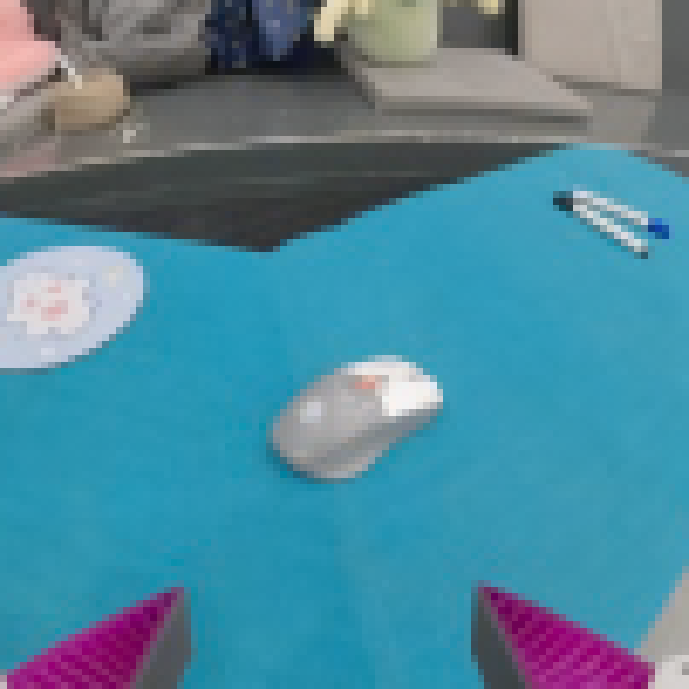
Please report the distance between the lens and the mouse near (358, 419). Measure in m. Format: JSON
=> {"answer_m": 0.384}
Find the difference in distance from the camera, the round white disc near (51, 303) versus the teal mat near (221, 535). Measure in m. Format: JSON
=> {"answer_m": 0.173}
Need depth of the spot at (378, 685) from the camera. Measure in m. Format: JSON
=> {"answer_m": 0.278}
